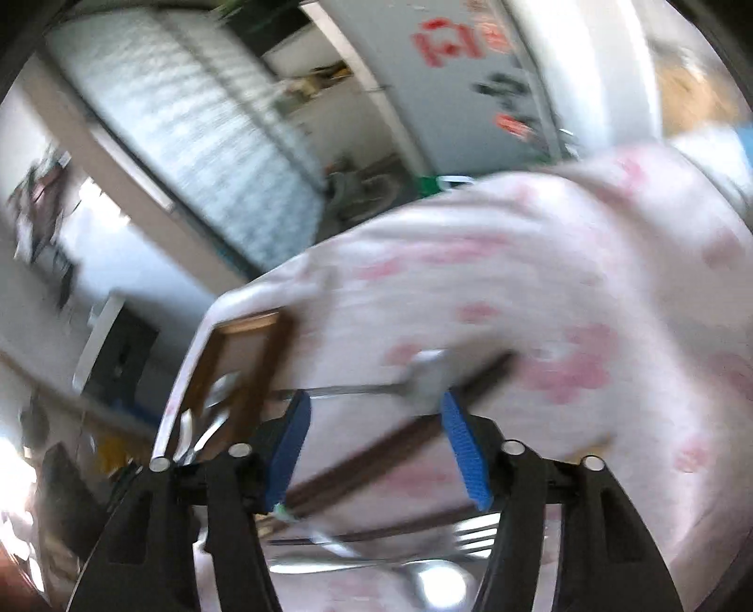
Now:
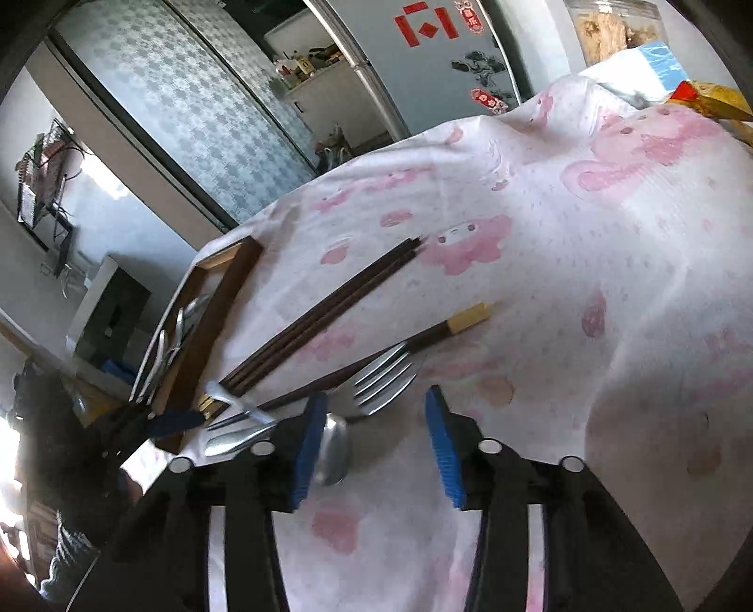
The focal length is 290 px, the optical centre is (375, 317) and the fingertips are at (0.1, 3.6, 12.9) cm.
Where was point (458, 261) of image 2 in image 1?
[564, 386]
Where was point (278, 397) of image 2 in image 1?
[359, 531]
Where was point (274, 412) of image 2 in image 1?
[356, 545]
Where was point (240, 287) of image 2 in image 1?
[274, 371]
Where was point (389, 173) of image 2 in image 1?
[449, 238]
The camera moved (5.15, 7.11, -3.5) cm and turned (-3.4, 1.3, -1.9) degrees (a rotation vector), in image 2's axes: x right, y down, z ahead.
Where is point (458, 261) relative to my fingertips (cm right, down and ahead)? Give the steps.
In image 1: (564, 386)
Lens distortion: too large to triangulate
Depth ≈ 17.9 cm
Right of the camera ≈ 5.4 cm
Down from the camera ≈ -3.6 cm
From the fingertips = (right, down, depth) − fingertips = (5.4, -3.6, 17.9) − (0.1, 3.6, 12.9) = (5.3, -7.2, 5.0) cm
Would the fingertips close on that exact spot? no
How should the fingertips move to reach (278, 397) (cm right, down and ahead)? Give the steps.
In image 1: (359, 531)
Lens distortion: too large to triangulate
Depth ≈ 19.4 cm
Right of the camera ≈ -7.0 cm
Down from the camera ≈ 5.7 cm
From the fingertips = (right, down, depth) − fingertips = (-7.0, 5.7, 19.4) − (0.1, 3.6, 12.9) = (-7.1, 2.1, 6.5) cm
Would the fingertips close on that exact spot? no
